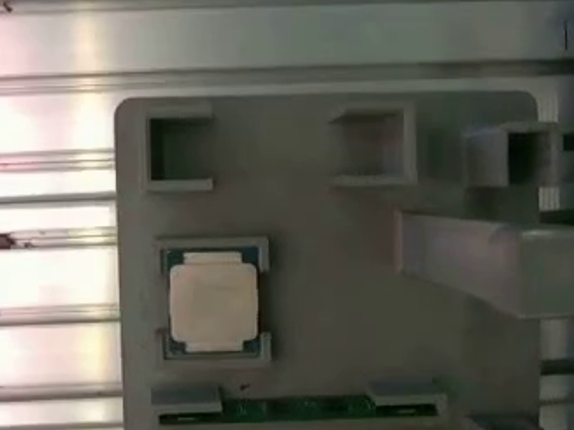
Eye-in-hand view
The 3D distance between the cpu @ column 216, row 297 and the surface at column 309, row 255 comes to 54 millimeters.
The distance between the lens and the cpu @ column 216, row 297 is 337 millimeters.
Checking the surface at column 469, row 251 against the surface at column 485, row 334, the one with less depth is the surface at column 469, row 251.
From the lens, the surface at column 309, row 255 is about 358 millimeters away.
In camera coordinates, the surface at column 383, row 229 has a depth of 364 millimeters.
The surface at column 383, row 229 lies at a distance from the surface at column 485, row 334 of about 78 millimeters.
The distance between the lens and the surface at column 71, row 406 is 351 millimeters.
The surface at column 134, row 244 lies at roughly 344 millimeters from the camera.
